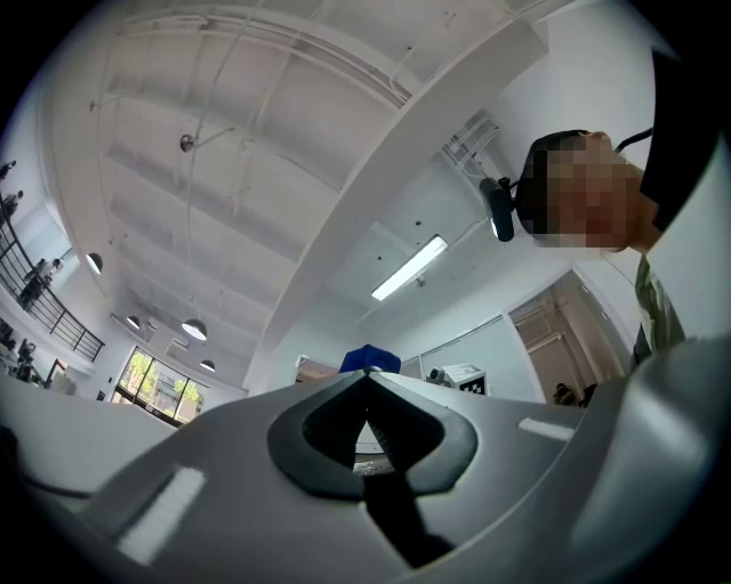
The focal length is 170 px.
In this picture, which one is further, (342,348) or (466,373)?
(342,348)

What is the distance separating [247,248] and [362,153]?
2.46 metres

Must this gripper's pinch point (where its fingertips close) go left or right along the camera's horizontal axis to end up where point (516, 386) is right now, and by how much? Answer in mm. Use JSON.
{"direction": "right", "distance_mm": 1598}

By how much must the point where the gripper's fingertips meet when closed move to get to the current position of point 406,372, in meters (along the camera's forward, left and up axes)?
(2.503, -0.633, -1.295)

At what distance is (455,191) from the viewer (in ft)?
6.54

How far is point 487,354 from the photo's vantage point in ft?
5.87

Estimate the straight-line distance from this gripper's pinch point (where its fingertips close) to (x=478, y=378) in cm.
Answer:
24.6

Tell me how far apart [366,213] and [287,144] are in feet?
6.32

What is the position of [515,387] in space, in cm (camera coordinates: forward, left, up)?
(135.6, -159.5, -104.6)

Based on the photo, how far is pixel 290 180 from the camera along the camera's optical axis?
2.00m

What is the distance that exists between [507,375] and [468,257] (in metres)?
1.83

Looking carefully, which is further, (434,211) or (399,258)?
(399,258)

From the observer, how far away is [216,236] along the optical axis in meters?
2.49

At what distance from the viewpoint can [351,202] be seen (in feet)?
2.56

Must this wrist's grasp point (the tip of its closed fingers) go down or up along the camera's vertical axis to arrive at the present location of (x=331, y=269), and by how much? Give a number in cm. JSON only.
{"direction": "up", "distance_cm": 18.2}

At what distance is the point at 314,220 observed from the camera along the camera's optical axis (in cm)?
244.9

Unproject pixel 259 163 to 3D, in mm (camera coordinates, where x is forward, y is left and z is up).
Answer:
(1789, 1433, 1702)

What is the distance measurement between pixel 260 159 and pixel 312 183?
0.79 m

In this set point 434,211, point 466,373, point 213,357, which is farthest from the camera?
point 213,357

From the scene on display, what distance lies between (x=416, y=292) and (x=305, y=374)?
101.66 inches

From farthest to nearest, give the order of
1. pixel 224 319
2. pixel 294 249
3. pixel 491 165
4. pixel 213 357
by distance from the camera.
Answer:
pixel 213 357, pixel 224 319, pixel 294 249, pixel 491 165

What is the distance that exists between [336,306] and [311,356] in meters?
1.22

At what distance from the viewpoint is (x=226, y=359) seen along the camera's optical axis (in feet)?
14.68

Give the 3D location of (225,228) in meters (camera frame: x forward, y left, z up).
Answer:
(2.410, 2.444, 1.066)

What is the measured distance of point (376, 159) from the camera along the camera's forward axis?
2.090 feet

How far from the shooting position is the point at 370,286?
11.273ft

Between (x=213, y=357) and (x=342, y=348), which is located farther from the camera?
(x=213, y=357)
